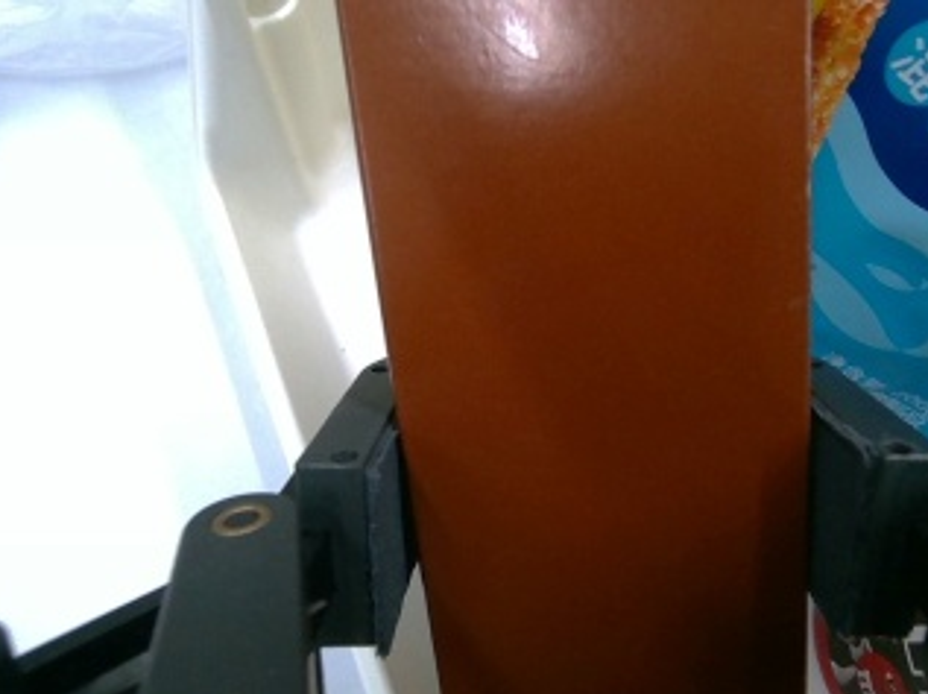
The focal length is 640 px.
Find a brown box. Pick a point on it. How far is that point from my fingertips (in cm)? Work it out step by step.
Where the fingertips would meet: pixel (587, 400), depth ≈ 11.2 cm
Brown box: pixel (592, 338), depth ≈ 7.5 cm
Forward = object depth - fingertip depth = 7.5 - 11.2 = -3.7 cm
Right of the fingertips ≈ -0.2 cm
Down from the fingertips ≈ -1.0 cm
Straight-line distance = √(forward² + right² + down²) = √((-3.7)² + (-0.2)² + (-1.0)²) = 3.8 cm
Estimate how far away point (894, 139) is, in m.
0.133
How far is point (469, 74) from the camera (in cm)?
6.9
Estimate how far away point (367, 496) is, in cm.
6.9
